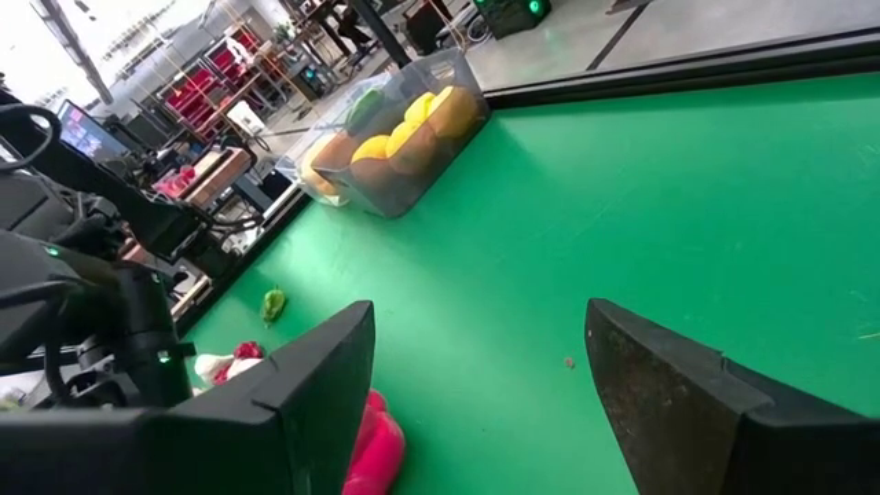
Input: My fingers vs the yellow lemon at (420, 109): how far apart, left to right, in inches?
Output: Roughly 1.3 inches left for the yellow lemon at (420, 109).
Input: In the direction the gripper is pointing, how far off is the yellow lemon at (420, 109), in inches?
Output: 17.3 inches in the pointing direction.
